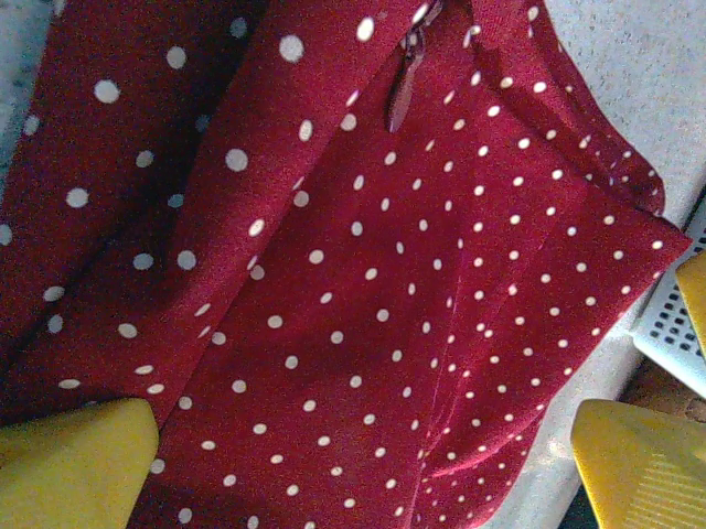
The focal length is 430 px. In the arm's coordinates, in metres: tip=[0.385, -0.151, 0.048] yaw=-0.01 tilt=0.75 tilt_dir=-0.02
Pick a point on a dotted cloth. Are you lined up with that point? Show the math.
Dotted cloth: pixel (349, 309)
Going straight down, the gripper lands at: (308, 378)
Offset right in the picture ≈ 0.015 m
Offset up in the picture ≈ 0.013 m
Picture right, in the arm's axes = (cos(yaw), sin(yaw)) = (cos(-0.01), sin(-0.01)) = (1.000, -0.010)
Picture up, in the arm's axes = (-sin(yaw), cos(yaw)) = (0.010, 1.000)
Move = offset right · picture right + offset up · picture up = 0.015 · (1.000, -0.010) + 0.013 · (0.010, 1.000) = (0.015, 0.013) m
Goal = tip + move = (0.385, -0.151) + (0.015, 0.013) = (0.400, -0.138) m
Distance to move = √(0.015² + 0.013²) = 0.01985 m
Lined up (within 0.02 m)? 0.01985 < 0.02, so yes
